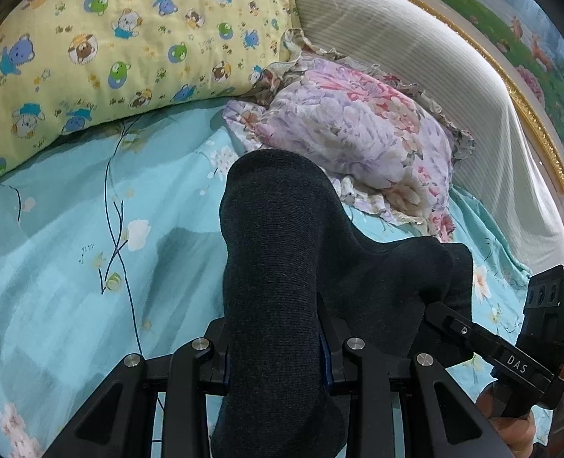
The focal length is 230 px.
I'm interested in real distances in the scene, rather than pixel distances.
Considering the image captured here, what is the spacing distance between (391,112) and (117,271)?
1.413ft

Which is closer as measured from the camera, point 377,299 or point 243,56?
point 377,299

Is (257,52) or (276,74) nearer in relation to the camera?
(257,52)

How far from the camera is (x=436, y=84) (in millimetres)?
327

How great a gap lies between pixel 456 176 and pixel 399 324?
48.6 centimetres

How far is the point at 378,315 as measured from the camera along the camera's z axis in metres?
0.14

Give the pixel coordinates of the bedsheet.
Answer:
(66, 257)

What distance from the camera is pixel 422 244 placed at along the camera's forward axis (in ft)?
0.59

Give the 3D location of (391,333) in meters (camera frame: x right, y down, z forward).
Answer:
(0.075, 0.070, 0.136)

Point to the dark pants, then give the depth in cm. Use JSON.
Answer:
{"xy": [278, 272], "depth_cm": 8.8}

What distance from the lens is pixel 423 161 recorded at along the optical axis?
340mm

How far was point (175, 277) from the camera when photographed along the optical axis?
164mm

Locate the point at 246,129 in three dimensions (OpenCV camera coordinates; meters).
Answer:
(-0.049, -0.138, 0.303)

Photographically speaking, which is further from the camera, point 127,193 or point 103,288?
point 127,193

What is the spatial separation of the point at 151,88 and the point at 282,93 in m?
0.21

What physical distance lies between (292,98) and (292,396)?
35.9 centimetres

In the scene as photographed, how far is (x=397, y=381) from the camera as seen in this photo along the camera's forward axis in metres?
0.06

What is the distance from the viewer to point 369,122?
0.32 metres

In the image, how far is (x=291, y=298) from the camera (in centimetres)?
8.4
